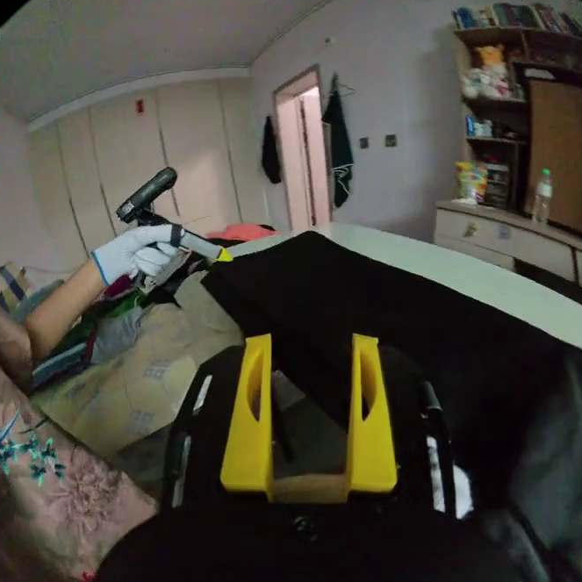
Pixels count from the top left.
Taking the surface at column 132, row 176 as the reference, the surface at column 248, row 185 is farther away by 0.95 m.
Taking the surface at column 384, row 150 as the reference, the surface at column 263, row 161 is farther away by 1.46 m.
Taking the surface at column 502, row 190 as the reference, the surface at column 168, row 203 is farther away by 2.27 m.
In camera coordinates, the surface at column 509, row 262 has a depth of 0.98 m.
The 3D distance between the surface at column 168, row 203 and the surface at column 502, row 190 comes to 3.92 m.
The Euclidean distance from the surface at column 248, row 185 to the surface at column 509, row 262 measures 3.83 m.
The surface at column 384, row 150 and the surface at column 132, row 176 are 3.23 m apart.
